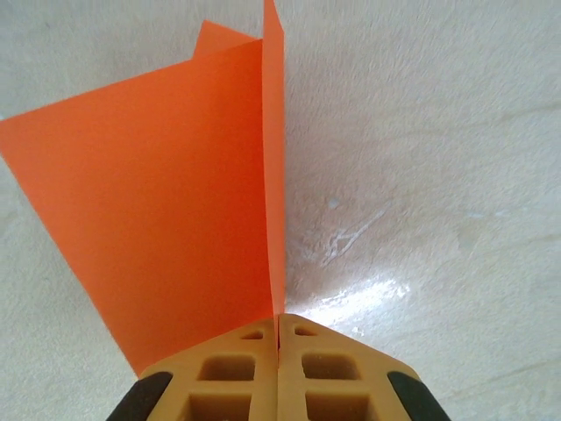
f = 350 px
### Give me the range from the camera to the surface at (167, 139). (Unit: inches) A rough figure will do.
4 in

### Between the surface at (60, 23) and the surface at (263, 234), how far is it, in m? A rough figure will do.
0.09 m

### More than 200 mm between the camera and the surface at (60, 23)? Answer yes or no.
no

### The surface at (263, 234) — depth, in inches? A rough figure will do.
4 in

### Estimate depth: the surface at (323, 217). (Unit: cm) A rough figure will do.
12 cm

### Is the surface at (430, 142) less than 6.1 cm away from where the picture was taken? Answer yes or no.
no

